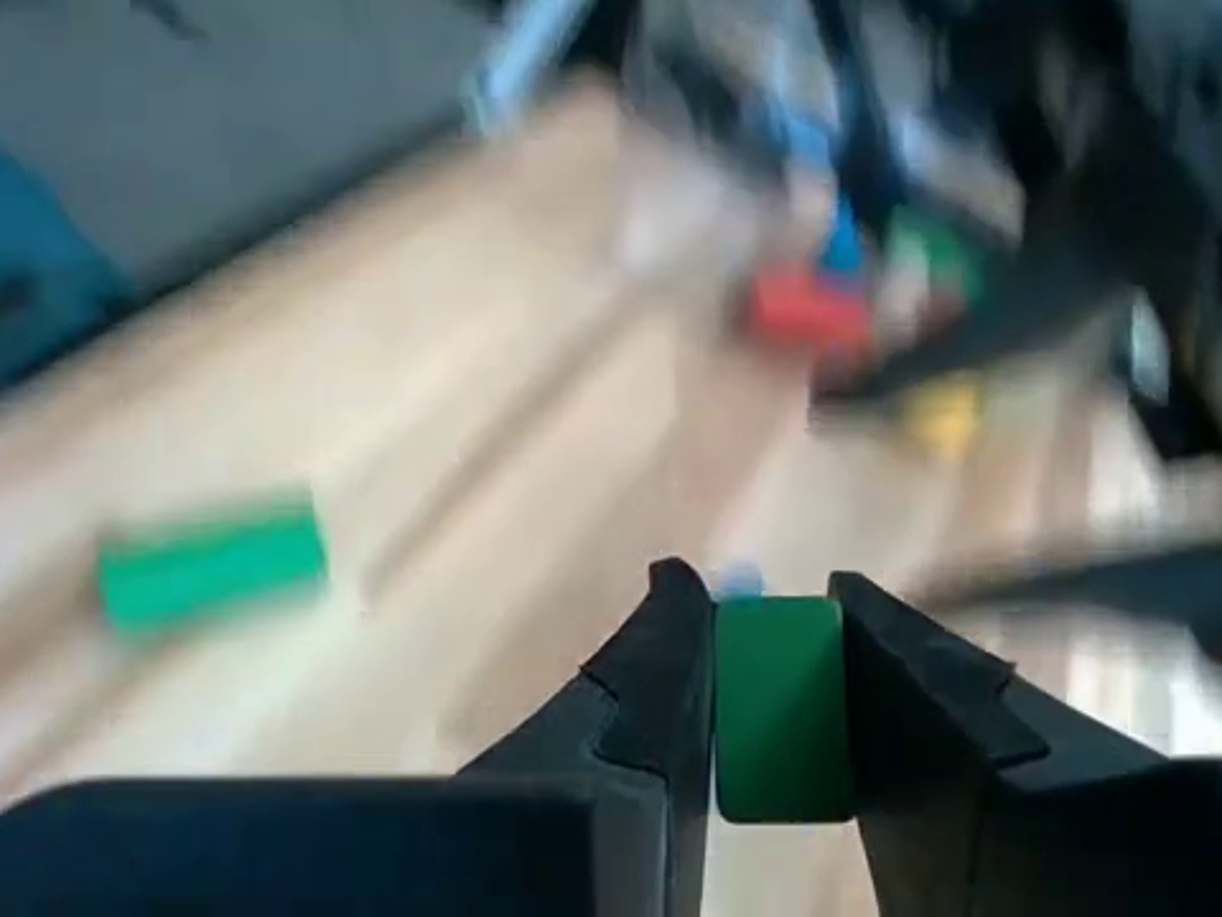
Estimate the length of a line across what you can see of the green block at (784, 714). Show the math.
True size ≈ 2.4 cm
Opposite edges: (784, 599), (784, 821)
Size in pixels = 821 − 599 = 222 px
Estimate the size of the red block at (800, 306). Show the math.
True size ≈ 6.1 cm
Opposite edges: (752, 300), (868, 315)
Size in pixels = √((868 − 752)² + (315 − 300)²) = 117 px
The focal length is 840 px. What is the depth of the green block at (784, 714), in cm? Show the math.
Distance from the camera = focal length × true size / size in pixels = 840 × 2.4 / 222 = 9.1 cm
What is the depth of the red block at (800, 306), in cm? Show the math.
Distance from the camera = focal length × true size / size in pixels = 840 × 6.1 / 117 = 43.8 cm
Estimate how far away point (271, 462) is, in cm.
30.3
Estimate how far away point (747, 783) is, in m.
0.090
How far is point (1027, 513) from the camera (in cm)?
42.1
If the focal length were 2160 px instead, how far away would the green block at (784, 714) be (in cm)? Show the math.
Distance from the camera = focal length × true size / size in pixels = 2160 × 2.4 / 222 = 23.4 cm
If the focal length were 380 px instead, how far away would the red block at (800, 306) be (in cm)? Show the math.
Distance from the camera = focal length × true size / size in pixels = 380 × 6.1 / 117 = 19.8 cm
